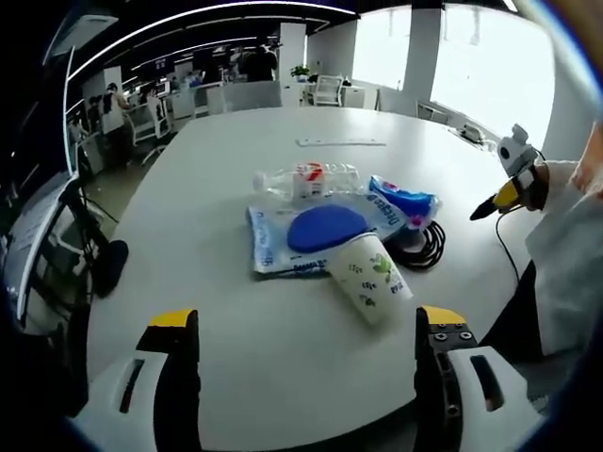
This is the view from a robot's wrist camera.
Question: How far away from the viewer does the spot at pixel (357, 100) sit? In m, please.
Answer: 2.954

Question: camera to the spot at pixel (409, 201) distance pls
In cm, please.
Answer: 28.3

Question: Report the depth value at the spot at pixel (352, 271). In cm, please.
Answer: 18.1

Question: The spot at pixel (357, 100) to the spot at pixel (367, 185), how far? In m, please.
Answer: 3.403

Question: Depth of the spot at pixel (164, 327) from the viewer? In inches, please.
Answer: 2.8

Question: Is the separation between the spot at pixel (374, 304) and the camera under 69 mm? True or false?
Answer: False

